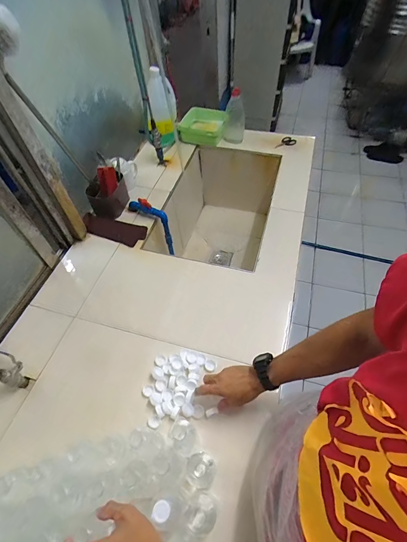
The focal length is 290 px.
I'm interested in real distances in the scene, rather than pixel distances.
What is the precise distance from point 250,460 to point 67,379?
49.7cm

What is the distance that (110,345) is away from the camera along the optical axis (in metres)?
0.809

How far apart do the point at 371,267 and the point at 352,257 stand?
0.133 meters

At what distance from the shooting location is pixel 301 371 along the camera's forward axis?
0.546 meters

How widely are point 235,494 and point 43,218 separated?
0.937 m

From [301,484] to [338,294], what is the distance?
1664mm

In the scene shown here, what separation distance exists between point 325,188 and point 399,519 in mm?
2785

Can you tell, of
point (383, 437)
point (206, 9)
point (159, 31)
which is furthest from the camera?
point (206, 9)

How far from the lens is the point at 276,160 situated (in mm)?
1331

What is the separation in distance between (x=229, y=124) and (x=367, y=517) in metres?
1.324

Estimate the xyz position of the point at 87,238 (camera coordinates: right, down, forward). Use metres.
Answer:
(-0.415, -0.117, 1.046)

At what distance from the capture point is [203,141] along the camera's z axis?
134.0 cm

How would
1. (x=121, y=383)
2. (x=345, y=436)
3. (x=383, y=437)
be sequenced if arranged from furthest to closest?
(x=121, y=383) → (x=345, y=436) → (x=383, y=437)

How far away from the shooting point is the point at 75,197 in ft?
3.333

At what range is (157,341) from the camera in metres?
0.799

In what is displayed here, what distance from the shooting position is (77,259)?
1030 mm

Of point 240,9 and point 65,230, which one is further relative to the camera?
point 240,9

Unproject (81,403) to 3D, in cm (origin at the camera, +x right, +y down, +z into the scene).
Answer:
(-30.9, 33.5, 74.1)

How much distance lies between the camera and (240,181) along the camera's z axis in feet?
4.842

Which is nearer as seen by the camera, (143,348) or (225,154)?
(143,348)

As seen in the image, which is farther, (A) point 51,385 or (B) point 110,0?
(B) point 110,0

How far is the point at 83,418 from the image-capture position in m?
0.719

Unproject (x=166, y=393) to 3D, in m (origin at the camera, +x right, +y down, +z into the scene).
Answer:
(-0.089, 0.297, 0.707)
